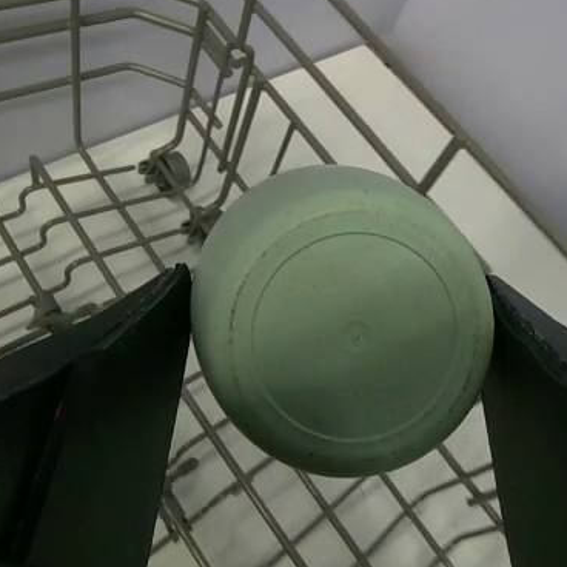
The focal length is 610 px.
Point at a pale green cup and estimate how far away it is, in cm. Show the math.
Location: (344, 296)
Edges: (191, 321), (493, 321)
Apparent size = 493 - 191 = 302 px
Actual size ~ 5.6 cm
Distance = focal length * actual size / apparent size = 610 * 5.6 / 302 = 11.3 cm
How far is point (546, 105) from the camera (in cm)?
54.9
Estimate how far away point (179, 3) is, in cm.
35.1
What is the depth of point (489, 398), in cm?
13.7
